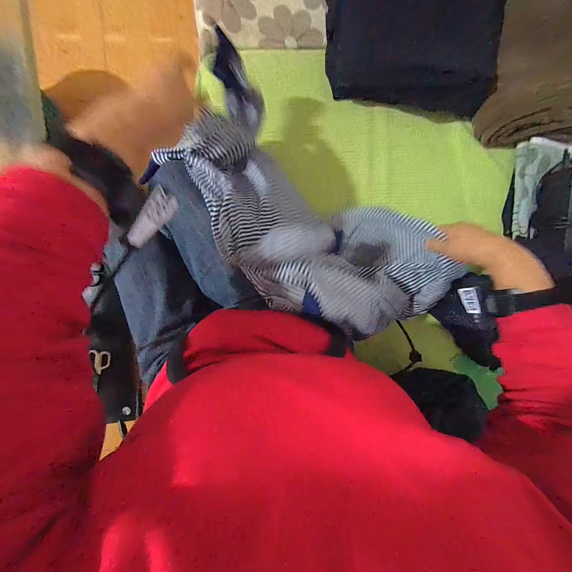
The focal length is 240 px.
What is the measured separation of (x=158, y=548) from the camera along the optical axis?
0.10 m

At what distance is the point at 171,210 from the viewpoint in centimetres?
25.9

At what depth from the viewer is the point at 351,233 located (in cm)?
46.3

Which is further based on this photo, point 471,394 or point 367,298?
point 471,394

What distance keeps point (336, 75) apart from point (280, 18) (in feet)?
0.54

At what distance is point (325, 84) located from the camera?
1.608ft

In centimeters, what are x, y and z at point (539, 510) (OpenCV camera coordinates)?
(16.6, 14.8, 16.1)

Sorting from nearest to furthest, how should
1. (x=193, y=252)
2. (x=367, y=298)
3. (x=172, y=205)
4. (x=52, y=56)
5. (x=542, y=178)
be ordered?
(x=172, y=205)
(x=367, y=298)
(x=193, y=252)
(x=542, y=178)
(x=52, y=56)

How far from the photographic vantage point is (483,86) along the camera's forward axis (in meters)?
0.46

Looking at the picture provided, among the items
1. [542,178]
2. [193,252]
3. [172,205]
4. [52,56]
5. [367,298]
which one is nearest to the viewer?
[172,205]

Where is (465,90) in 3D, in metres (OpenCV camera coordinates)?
(0.341, -0.371, 0.465)

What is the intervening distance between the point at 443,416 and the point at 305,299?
32.5 cm

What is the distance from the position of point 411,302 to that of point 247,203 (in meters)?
0.34

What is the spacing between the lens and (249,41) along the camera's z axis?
0.49m

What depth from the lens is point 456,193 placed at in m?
0.51

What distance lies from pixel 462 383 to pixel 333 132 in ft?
1.72

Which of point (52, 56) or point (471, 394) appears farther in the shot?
point (52, 56)

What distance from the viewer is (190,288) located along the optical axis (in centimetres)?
44.1

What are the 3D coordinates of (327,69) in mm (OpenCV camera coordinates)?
(82, -432, 488)

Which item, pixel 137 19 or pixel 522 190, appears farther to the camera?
pixel 137 19

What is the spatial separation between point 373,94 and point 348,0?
147mm

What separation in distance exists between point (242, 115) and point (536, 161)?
0.57 meters

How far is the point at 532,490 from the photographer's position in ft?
0.56
